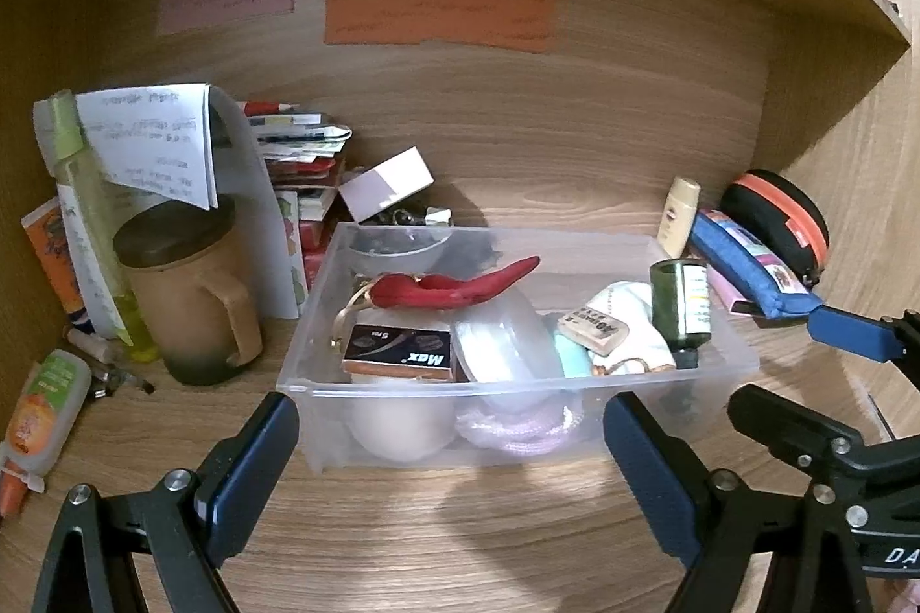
[INFO] pixel of the brown lidded mug: (192, 289)
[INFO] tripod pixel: Not in the image
[INFO] pixel of the dark green bottle: (682, 306)
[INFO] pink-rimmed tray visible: No
